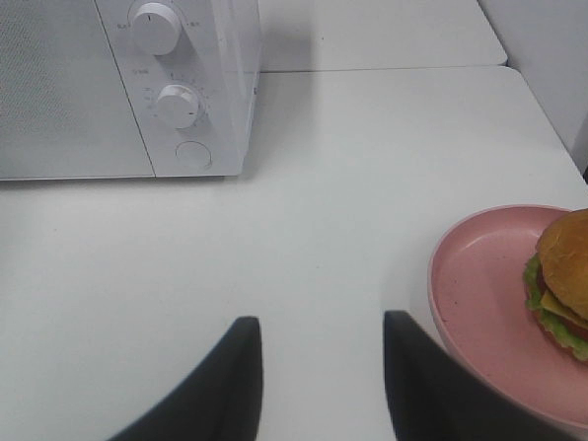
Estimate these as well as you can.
Prompt: Gripper tips nearest to the pink plate near 484,296 or the burger near 586,286?
Response: The closer one is the burger.

